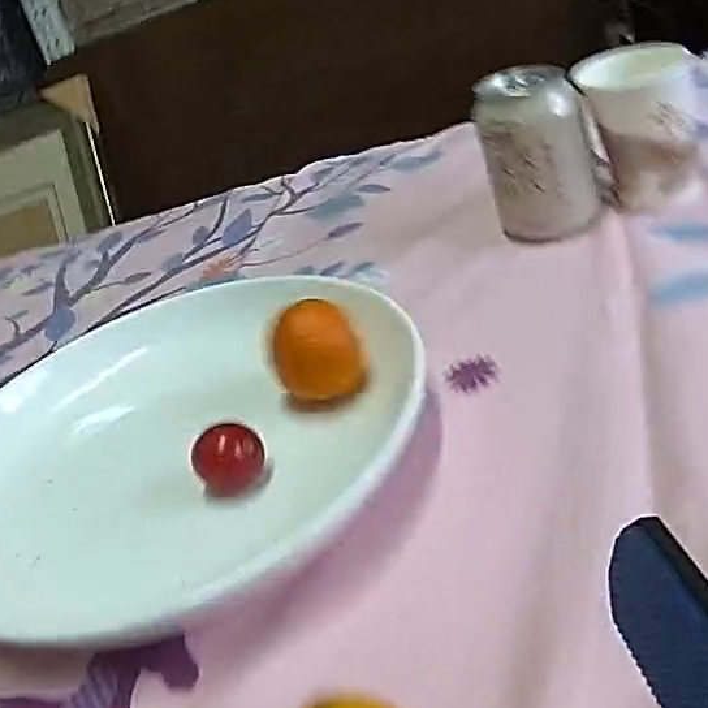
<question>What's the distance to the small red fruit at (232, 450) from the camera position?</question>
<answer>12.9 in.</answer>
<question>What's the distance to the white plate from the camera position?</question>
<answer>13.7 in.</answer>
<question>What's the distance to the can at (529, 109) from the camera position?</question>
<answer>16.6 in.</answer>
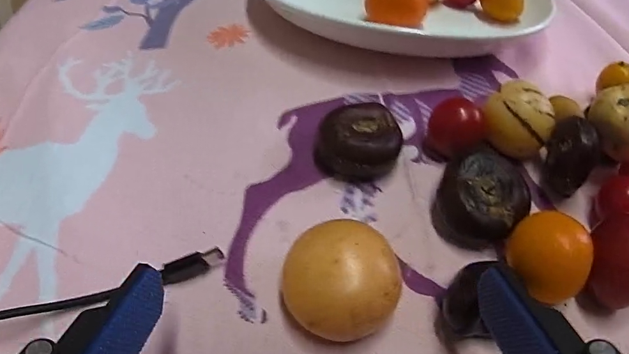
<question>What's the distance to the dark round fruit at (358, 144) from the camera position?</question>
<answer>7.0 in.</answer>
<question>What's the distance to the yellow fruit at (341, 271) from the camera position?</question>
<answer>4.8 in.</answer>
<question>What's the distance to the orange at (550, 248) from the camera position?</question>
<answer>4.8 in.</answer>
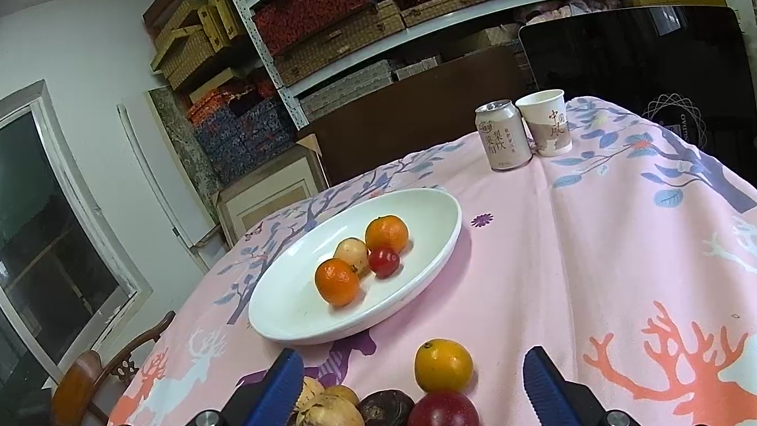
<question>What's the distance to the plate from the camera position?</question>
<answer>14.0 in.</answer>
<question>What's the distance to the orange at (335, 281) from the camera position?</question>
<answer>11.8 in.</answer>
<question>What's the distance to the can at (498, 119) from the camera position?</question>
<answer>16.0 in.</answer>
